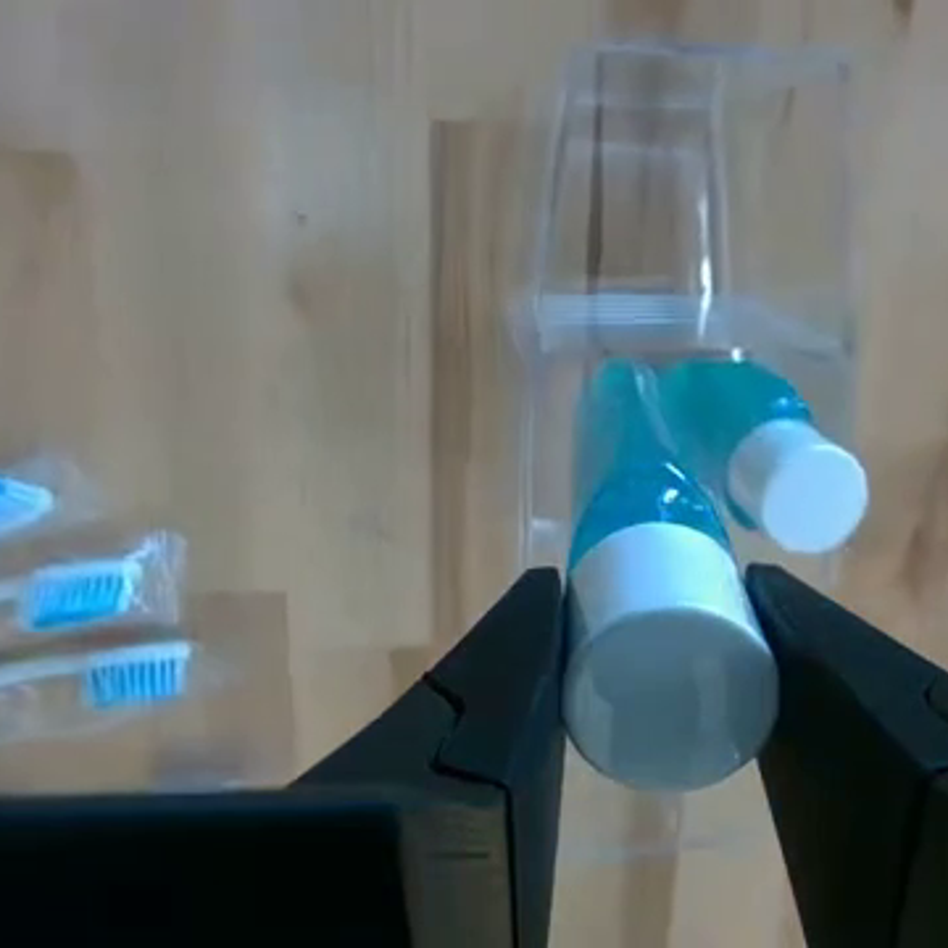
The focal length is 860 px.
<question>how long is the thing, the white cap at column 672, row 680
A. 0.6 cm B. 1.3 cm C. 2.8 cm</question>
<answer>C</answer>
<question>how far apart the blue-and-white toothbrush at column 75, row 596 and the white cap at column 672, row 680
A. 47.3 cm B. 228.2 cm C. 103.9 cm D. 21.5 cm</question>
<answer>D</answer>
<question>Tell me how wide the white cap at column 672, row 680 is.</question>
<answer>2.0 cm</answer>
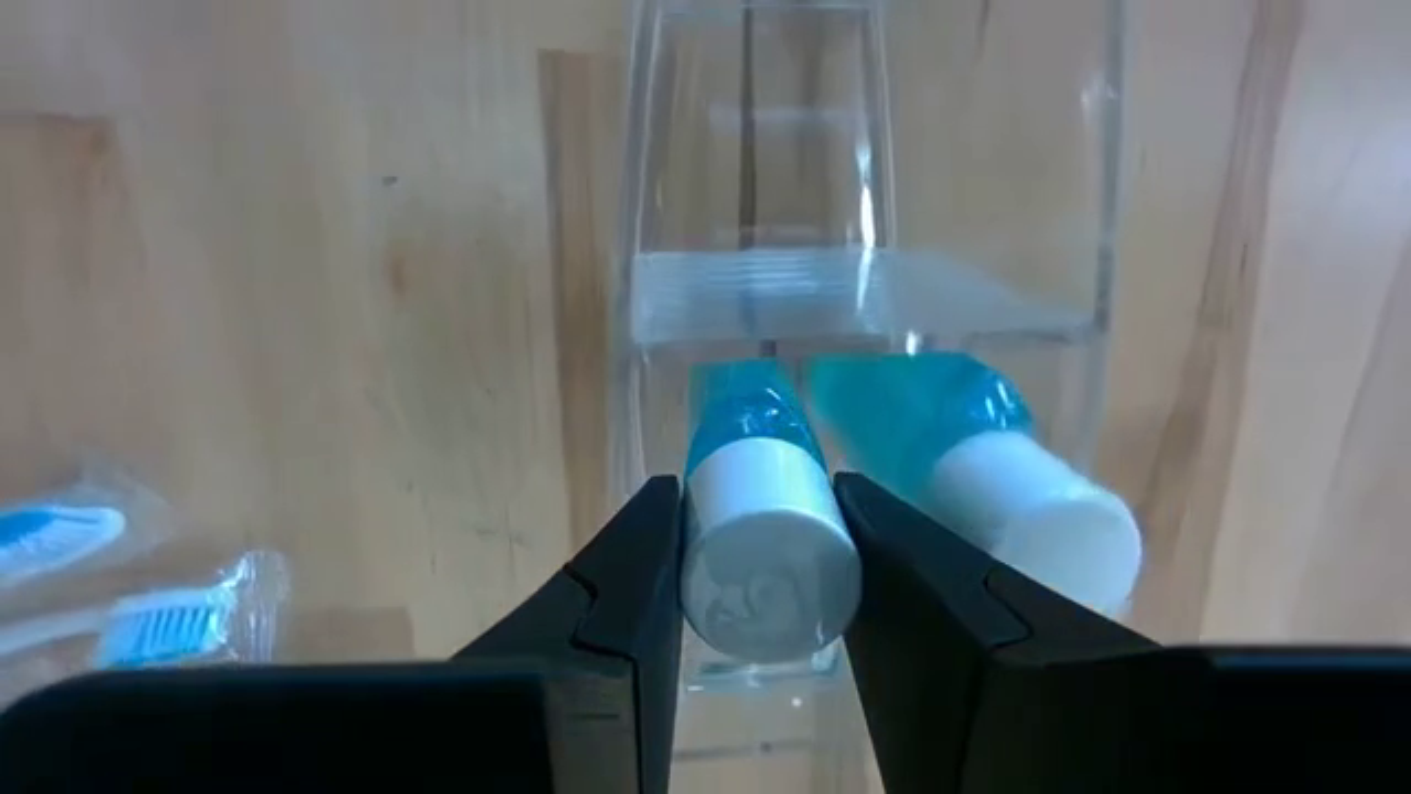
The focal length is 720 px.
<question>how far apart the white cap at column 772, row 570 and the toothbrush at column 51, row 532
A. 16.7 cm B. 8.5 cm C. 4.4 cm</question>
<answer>A</answer>
